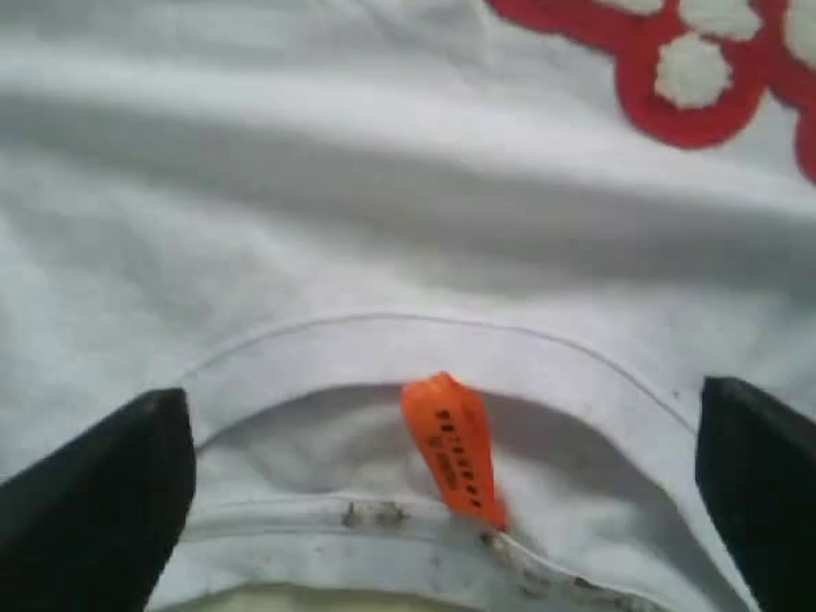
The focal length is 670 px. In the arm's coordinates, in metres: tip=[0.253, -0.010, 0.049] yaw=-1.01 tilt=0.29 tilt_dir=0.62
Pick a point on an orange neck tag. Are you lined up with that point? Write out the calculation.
Orange neck tag: at (453, 449)
Going straight down, the gripper lands at: (446, 350)
Offset right in the image ~ 0.002 m
Offset up in the image ~ -0.026 m
Image right, in the arm's axes = (cos(yaw), sin(yaw)) = (cos(-1.01), sin(-1.01)) = (0.532, -0.847)
Image up, in the arm's axes = (-sin(yaw), cos(yaw)) = (0.847, 0.532)
Move = offset right * image right + offset up * image up = 0.002 * (0.532, -0.847) + (-0.026) * (0.847, 0.532) = (-0.021, -0.016) m
Goal = tip + move = (0.253, -0.010) + (-0.021, -0.016) = (0.232, -0.026) m
Distance to move = sqrt((-0.021)**2 + (-0.016)**2) = 0.026 m
Lined up (within 0.02 m)? 0.026 >= 0.02, so no
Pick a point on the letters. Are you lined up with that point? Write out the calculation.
Letters: at (686, 24)
Going straight down, the gripper lands at: (446, 350)
Offset right in the image ~ 0.064 m
Offset up in the image ~ 0.089 m
Image right, in the arm's axes = (cos(yaw), sin(yaw)) = (cos(-1.01), sin(-1.01)) = (0.532, -0.847)
Image up, in the arm's axes = (-sin(yaw), cos(yaw)) = (0.847, 0.532)
Move = offset right * image right + offset up * image up = 0.064 * (0.532, -0.847) + 0.089 * (0.847, 0.532) = (0.109, -0.007) m
Goal = tip + move = (0.253, -0.010) + (0.109, -0.007) = (0.362, -0.017) m
Distance to move = sqrt(0.109**2 + (-0.007)**2) = 0.109 m
Lined up (within 0.02 m)? 0.109 >= 0.02, so no
